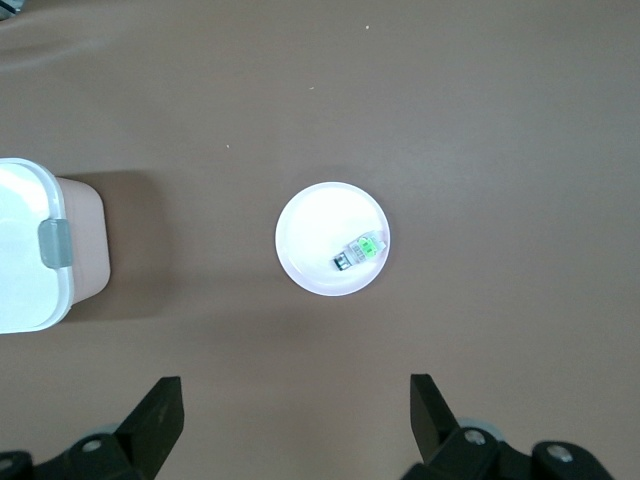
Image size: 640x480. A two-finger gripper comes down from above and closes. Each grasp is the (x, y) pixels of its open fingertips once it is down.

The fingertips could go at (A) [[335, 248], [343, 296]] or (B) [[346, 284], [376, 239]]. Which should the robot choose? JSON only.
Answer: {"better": "A", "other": "slips"}

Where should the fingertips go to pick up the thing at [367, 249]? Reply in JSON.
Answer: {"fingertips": [[338, 242], [386, 270]]}

